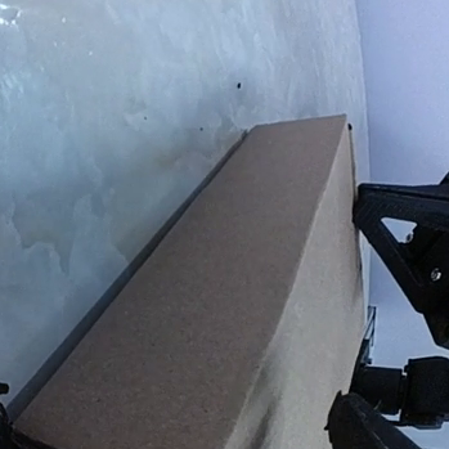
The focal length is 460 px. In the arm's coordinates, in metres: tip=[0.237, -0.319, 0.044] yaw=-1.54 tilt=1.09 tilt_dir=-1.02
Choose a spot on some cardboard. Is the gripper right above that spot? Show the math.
Cardboard: at (194, 396)
Spot straight below the gripper: (171, 423)
Gap right in the picture ≈ 0.000 m
Gap up in the picture ≈ 0.008 m
Picture right, in the arm's axes = (cos(yaw), sin(yaw)) = (cos(-1.54), sin(-1.54)) = (0.031, -1.000)
Picture up, in the arm's axes = (-sin(yaw), cos(yaw)) = (1.000, 0.031)
Move = gap right · picture right + gap up · picture up = 0.000 · (0.031, -1.000) + 0.008 · (1.000, 0.031) = (0.008, 0.000) m
Goal = tip + move = (0.237, -0.319) + (0.008, 0.000) = (0.245, -0.319) m
Length of the move = √(0.008² + 0.000²) = 0.008 m
Lined up (within 0.02 m)? 0.008 < 0.02, so yes
